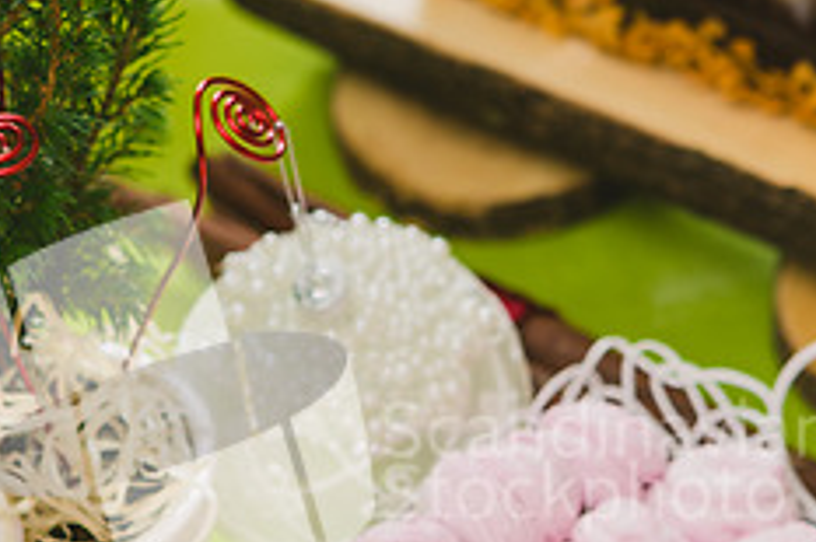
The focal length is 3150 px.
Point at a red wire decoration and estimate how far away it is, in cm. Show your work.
Pixel: (243, 141)
Edges: (127, 365), (253, 89)
Apparent span = sqrt((253 - 127)^2 + (365 - 89)^2) = 303 px
Actual span ≈ 8.6 cm
Depth = focal length * actual span / apparent span = 3150 * 8.6 / 303 = 89.4 cm
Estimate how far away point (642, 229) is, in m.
1.188
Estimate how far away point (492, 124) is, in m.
1.183
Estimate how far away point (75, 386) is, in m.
0.932
